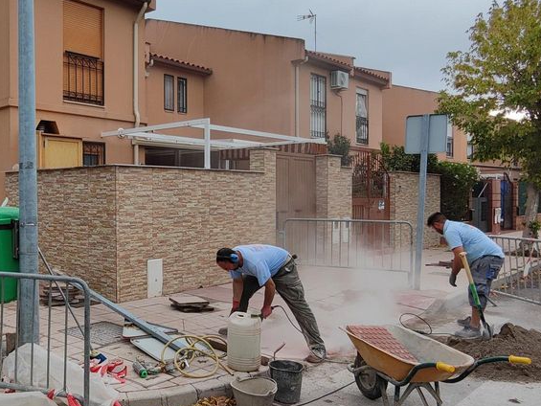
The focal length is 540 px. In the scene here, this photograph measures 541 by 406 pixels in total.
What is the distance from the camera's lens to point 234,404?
15.6ft

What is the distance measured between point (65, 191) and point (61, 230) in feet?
2.24

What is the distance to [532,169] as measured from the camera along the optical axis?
49.9 feet

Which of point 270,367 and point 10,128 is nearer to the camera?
point 270,367

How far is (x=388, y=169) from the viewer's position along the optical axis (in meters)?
16.6

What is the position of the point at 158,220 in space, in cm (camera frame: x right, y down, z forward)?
(-183, 29, 855)

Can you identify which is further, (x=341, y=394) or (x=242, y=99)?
(x=242, y=99)

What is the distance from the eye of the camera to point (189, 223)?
9184mm

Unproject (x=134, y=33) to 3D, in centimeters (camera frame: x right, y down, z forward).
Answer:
(-338, -420, 1291)

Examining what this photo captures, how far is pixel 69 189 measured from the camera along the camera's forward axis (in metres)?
8.54

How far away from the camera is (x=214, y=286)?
965 cm

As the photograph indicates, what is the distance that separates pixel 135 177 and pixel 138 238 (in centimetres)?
97

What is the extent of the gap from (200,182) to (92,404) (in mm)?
5732

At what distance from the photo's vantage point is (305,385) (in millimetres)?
5387

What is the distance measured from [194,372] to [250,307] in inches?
85.0

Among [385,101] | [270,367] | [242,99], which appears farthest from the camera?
[385,101]

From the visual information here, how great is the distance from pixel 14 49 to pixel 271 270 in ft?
25.1

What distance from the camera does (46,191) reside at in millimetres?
9011

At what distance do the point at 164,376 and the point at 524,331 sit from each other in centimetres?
404

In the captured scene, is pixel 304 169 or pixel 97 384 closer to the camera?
pixel 97 384

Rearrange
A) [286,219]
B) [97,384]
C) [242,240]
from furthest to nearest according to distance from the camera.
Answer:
[286,219] → [242,240] → [97,384]

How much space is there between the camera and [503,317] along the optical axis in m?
8.87

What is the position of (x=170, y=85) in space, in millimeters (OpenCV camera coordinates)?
(-3249, -3798, 17093)
